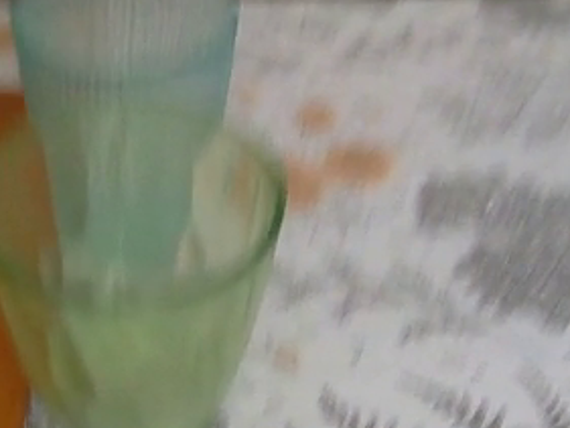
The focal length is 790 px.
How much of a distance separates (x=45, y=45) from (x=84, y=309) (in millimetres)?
103

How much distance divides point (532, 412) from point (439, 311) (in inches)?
1.92

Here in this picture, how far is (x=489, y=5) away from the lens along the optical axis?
50.1 centimetres

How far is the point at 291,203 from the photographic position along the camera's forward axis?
0.347 meters

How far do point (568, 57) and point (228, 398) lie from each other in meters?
0.299

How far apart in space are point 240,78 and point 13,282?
25.3 cm

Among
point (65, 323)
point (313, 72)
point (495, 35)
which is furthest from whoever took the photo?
point (495, 35)

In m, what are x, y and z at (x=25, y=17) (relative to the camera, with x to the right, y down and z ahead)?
(-0.085, -0.065, 0.249)

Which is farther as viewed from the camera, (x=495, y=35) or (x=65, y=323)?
(x=495, y=35)

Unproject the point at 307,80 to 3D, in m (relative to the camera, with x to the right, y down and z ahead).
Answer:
(0.010, -0.070, 0.420)

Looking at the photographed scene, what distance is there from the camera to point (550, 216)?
36.0 centimetres

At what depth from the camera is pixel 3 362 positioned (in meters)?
0.248

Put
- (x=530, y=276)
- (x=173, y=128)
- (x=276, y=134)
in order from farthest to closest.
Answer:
1. (x=276, y=134)
2. (x=530, y=276)
3. (x=173, y=128)

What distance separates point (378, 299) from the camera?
312mm

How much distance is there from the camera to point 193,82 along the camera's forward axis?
0.800 feet

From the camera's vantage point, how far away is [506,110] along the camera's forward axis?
0.418 m

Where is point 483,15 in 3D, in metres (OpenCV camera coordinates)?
(0.116, -0.118, 0.491)

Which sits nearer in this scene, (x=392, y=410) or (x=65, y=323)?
(x=65, y=323)

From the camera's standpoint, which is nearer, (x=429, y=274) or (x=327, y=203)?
(x=429, y=274)

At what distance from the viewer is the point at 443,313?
31.1cm

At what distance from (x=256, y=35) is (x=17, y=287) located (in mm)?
297

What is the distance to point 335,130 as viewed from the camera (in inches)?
15.35

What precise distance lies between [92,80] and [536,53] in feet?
0.998
